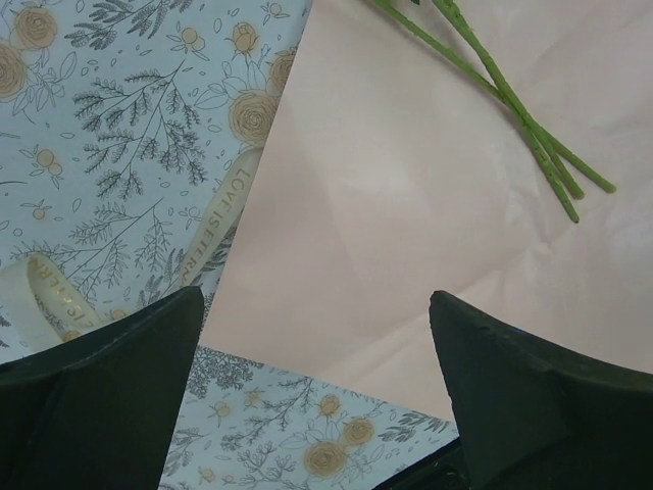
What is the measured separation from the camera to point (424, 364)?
351mm

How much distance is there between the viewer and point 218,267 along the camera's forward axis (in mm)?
320

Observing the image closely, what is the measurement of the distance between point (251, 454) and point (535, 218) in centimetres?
32.1

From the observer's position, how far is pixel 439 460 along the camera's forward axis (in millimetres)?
376

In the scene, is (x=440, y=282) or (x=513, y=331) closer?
(x=513, y=331)

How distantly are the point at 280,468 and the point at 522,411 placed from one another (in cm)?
33.8

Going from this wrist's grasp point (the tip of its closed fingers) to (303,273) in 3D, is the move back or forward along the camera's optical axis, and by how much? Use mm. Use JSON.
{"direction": "forward", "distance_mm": 175}

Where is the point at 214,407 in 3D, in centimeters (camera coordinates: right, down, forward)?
(-9.0, 13.8, 34.7)

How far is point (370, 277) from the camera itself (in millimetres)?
329

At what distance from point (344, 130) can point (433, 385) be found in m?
0.234

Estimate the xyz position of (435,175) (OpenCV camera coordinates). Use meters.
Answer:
(0.091, -0.058, 0.313)

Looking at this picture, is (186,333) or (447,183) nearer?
(186,333)

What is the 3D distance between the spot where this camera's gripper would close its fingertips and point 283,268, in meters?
0.174

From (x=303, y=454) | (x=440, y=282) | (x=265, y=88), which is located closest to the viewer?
(x=265, y=88)

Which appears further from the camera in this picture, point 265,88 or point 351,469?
point 351,469

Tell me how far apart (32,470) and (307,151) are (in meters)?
0.264

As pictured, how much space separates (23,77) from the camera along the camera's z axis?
0.280 meters

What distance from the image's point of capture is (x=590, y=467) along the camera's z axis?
6.5 centimetres

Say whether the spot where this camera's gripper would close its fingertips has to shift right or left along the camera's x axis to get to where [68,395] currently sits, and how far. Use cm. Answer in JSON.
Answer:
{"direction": "left", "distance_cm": 4.3}

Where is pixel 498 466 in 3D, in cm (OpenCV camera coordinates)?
(4.2, 5.1, 9.3)

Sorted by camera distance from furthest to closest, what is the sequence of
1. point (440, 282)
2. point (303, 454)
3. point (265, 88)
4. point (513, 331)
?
1. point (303, 454)
2. point (440, 282)
3. point (265, 88)
4. point (513, 331)

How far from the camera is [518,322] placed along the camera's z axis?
34.9 cm

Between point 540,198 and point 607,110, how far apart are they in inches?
3.32

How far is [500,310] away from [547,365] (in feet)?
0.954

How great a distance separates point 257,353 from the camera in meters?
0.335

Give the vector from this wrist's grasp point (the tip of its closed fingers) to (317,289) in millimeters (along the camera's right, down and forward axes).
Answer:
(1, 15, 179)

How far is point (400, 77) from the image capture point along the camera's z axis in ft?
0.969
